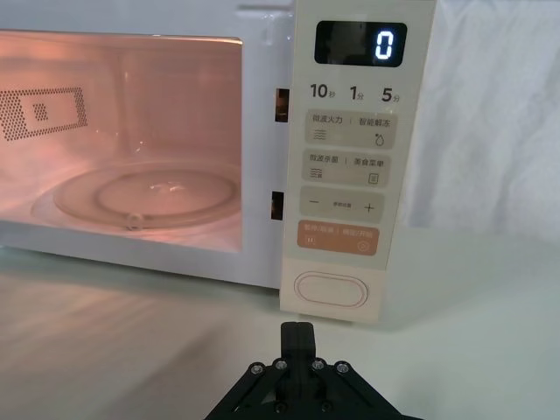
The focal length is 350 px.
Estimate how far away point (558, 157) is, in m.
0.50
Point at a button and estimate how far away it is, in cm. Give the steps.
Position in the image: (332, 291)
Opposite edges: (294, 284), (367, 294)
Size in the image = √((367 - 294)² + (294 - 284)²) = 74 px
Physical size ≈ 5.7 cm
Depth = focal length · physical size / size in the image = 350 · 5.7 / 74 = 27.0 cm
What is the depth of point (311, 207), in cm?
24.6
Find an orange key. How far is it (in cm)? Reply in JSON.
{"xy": [339, 239], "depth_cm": 25.2}
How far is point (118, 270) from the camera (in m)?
0.35
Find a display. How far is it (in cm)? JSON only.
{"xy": [360, 45], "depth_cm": 20.3}
